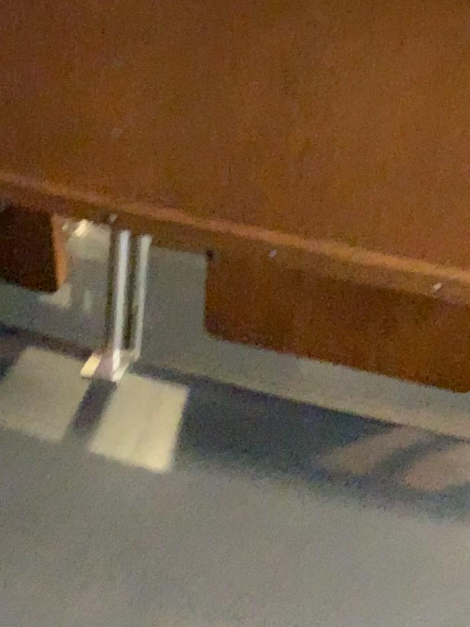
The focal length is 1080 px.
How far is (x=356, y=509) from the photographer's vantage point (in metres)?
1.44

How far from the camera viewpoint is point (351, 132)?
4.22 ft

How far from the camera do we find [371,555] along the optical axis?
137 cm

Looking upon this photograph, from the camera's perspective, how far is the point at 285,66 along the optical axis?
4.11 ft

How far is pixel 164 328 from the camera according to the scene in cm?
224

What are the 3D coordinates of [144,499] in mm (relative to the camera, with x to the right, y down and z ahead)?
(-116, 236, 1401)

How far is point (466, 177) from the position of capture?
1289 millimetres

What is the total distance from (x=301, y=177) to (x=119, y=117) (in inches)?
9.6

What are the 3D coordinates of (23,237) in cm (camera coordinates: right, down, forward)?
(-32, -11, 162)

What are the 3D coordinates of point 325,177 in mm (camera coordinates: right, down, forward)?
(113, -168, 1327)

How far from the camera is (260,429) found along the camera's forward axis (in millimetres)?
1580

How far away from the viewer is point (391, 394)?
190 centimetres

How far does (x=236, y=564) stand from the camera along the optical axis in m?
1.32
